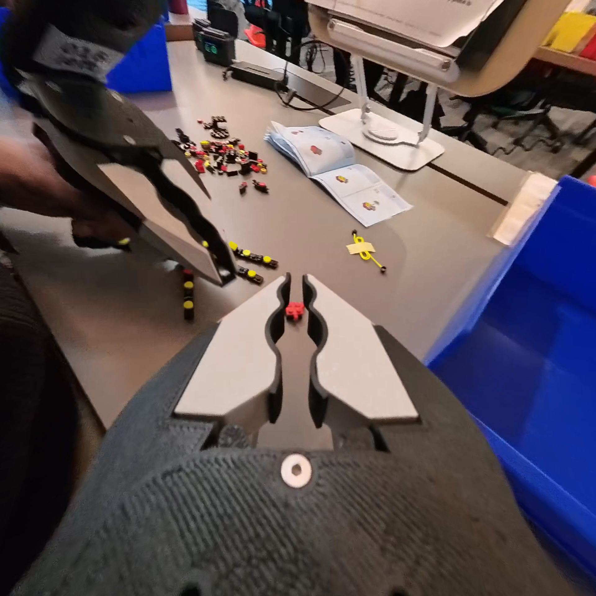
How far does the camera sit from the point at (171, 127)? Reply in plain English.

It's roughly 427 millimetres from the lens.

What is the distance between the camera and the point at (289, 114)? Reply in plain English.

It's roughly 522 millimetres from the lens.

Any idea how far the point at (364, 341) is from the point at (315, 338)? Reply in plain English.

Close to 30 millimetres.

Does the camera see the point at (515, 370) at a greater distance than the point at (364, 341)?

Yes

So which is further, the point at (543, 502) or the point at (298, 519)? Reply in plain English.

Farther: the point at (543, 502)

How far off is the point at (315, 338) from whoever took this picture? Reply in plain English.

Maybe 112 millimetres.

